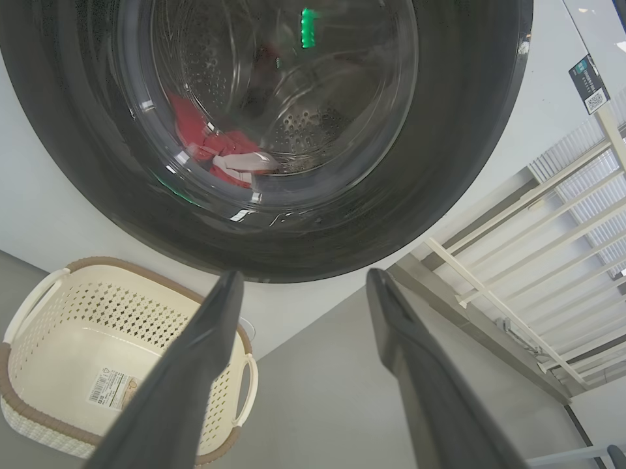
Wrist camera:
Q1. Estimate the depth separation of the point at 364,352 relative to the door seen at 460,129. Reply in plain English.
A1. About 698 mm further away.

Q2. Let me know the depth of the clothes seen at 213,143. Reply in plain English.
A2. About 444 mm.

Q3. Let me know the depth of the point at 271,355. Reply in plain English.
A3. Approximately 751 mm.

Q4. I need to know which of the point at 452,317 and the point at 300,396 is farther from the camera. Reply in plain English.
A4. The more distant is the point at 452,317.

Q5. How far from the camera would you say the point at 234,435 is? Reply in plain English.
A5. The point at 234,435 sits about 402 mm away.

